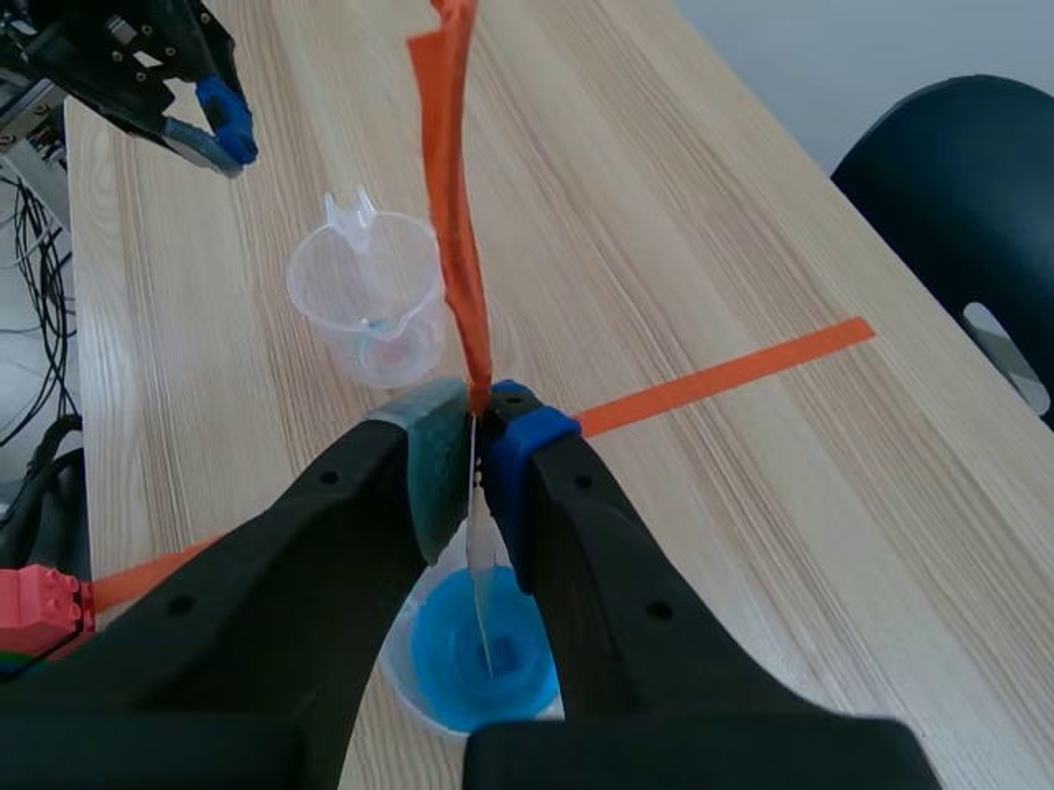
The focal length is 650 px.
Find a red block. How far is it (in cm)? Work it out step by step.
Pixel: (41, 611)
Endpoints: (46, 566), (46, 650)
Size in pixels = 650 - 566 = 84 px
True size: about 4.5 cm
Depth = focal length * true size / size in pixels = 650 * 4.5 / 84 = 34.8 cm
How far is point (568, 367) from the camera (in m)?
0.453
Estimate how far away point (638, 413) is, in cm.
43.0
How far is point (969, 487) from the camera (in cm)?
40.3
